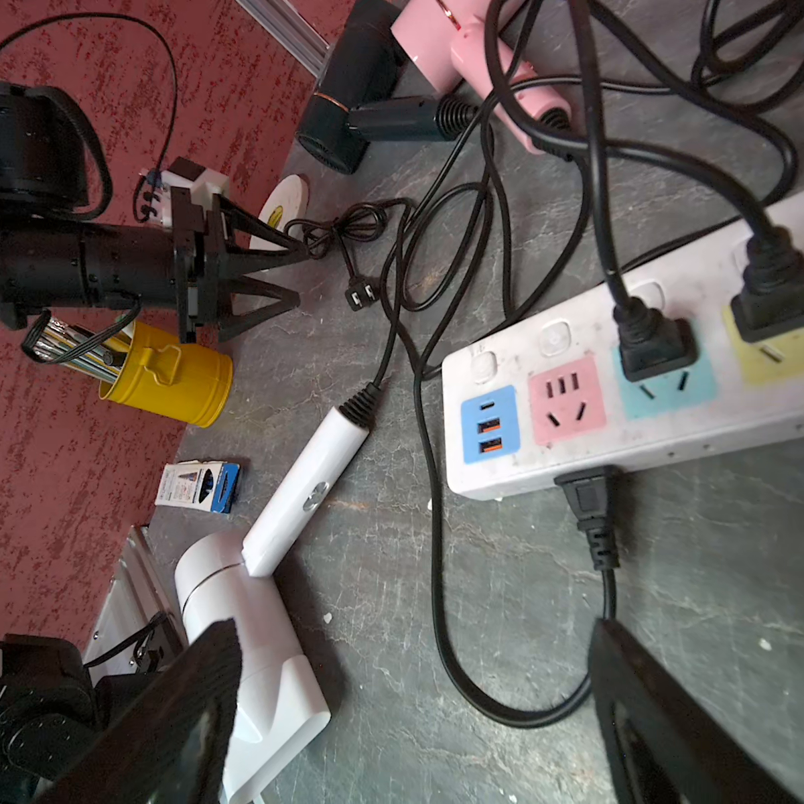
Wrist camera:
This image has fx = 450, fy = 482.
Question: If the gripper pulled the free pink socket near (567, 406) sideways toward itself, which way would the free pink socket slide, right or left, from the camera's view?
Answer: Left

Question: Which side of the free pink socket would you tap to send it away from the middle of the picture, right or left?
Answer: Left

